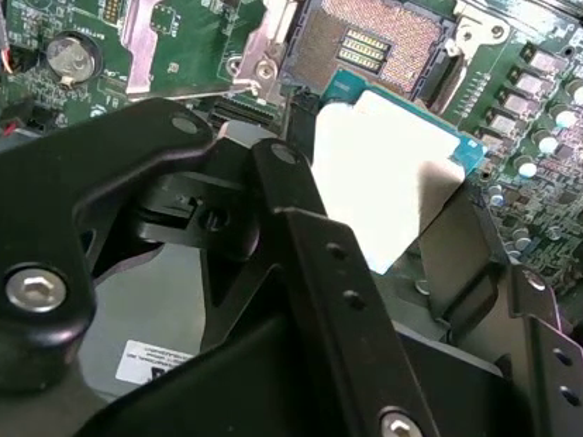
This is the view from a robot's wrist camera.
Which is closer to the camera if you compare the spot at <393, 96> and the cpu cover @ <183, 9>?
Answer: The spot at <393, 96>
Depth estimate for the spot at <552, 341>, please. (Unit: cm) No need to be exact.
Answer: 10 cm
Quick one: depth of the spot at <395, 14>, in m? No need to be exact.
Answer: 0.22 m
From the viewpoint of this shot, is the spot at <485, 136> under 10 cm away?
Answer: Nope
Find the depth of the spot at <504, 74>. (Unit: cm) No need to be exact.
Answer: 23 cm
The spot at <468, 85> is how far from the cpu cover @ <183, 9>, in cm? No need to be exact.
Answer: 12 cm
